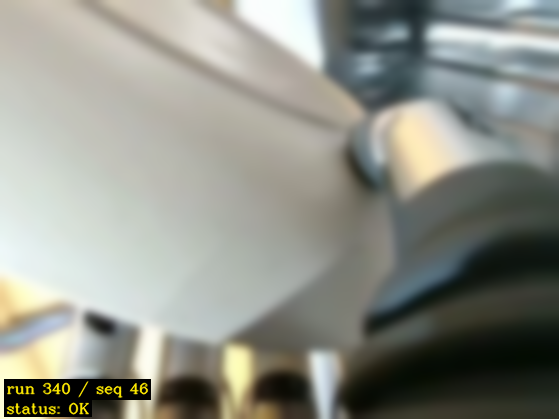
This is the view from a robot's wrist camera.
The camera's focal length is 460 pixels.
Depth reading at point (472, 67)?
13.1 inches
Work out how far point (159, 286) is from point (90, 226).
0.6 inches
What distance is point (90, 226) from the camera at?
2.9 inches
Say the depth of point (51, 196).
2.8 inches
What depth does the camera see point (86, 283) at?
2.9 inches
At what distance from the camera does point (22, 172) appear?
2.7 inches
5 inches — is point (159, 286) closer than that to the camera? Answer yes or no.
yes
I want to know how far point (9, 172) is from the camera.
2.7 inches
